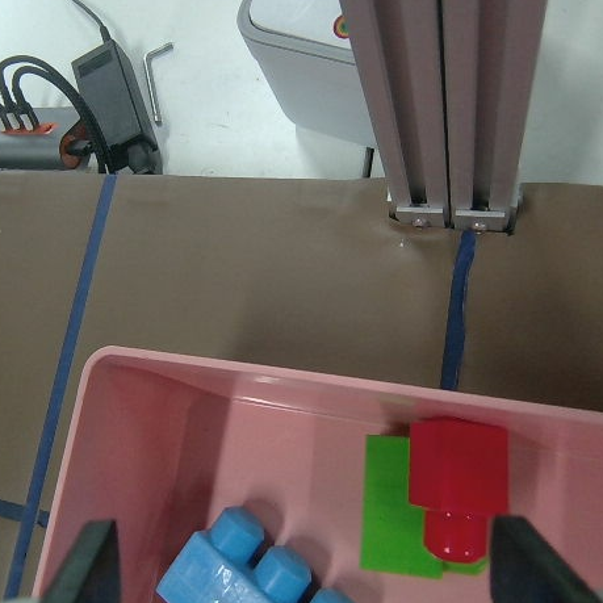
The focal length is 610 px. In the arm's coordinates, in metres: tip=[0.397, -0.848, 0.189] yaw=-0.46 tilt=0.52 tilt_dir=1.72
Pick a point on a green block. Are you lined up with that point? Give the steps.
Green block: pixel (392, 531)
Going straight down, the gripper lands at: (381, 524)
Gap right in the image ≈ 0.005 m
Gap up in the image ≈ -0.003 m
Image right, in the arm's axes = (cos(yaw), sin(yaw)) = (cos(-0.46), sin(-0.46)) = (0.896, -0.444)
Image up, in the arm's axes = (-sin(yaw), cos(yaw)) = (0.444, 0.896)
Move = gap right × image right + gap up × image up = 0.005 × (0.896, -0.444) + (-0.003) × (0.444, 0.896) = (0.003, -0.005) m
New position = tip + move = (0.397, -0.848) + (0.003, -0.005) = (0.400, -0.853) m
Length of the move = √(0.003² + (-0.005)²) = 0.006 m
Lined up (within 0.02 m)? 0.006 < 0.02, so yes
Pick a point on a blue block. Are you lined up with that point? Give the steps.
Blue block: pixel (214, 587)
Going straight down, the gripper lands at: (381, 524)
Gap right in the image ≈ -0.089 m
Gap up in the image ≈ -0.031 m
Image right, in the arm's axes = (cos(yaw), sin(yaw)) = (cos(-0.46), sin(-0.46)) = (0.896, -0.444)
Image up, in the arm's axes = (-sin(yaw), cos(yaw)) = (0.444, 0.896)
Move = gap right × image right + gap up × image up = -0.089 × (0.896, -0.444) + (-0.031) × (0.444, 0.896) = (-0.094, 0.012) m
New position = tip + move = (0.397, -0.848) + (-0.094, 0.012) = (0.303, -0.836) m
Length of the move = √((-0.094)² + 0.012²) = 0.095 m
Lined up (within 0.02 m)? 0.095 ≥ 0.02, so no
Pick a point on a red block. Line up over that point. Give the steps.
Red block: pixel (459, 456)
Going straight down, the gripper lands at: (381, 524)
Gap right in the image ≈ 0.039 m
Gap up in the image ≈ 0.028 m
Image right, in the arm's axes = (cos(yaw), sin(yaw)) = (cos(-0.46), sin(-0.46)) = (0.896, -0.444)
Image up, in the arm's axes = (-sin(yaw), cos(yaw)) = (0.444, 0.896)
Move = gap right × image right + gap up × image up = 0.039 × (0.896, -0.444) + 0.028 × (0.444, 0.896) = (0.047, 0.008) m
New position = tip + move = (0.397, -0.848) + (0.047, 0.008) = (0.444, -0.840) m
Length of the move = √(0.047² + 0.008²) = 0.048 m
Lined up before the move (within 0.02 m)? 0.048 ≥ 0.02, so no
